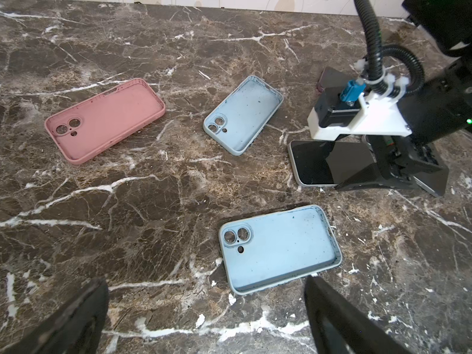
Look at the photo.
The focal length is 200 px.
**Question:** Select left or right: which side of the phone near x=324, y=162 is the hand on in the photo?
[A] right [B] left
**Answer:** [B] left

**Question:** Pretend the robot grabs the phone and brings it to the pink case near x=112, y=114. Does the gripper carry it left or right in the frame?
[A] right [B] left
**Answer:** [B] left

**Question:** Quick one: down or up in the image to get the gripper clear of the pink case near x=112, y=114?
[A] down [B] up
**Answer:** [A] down

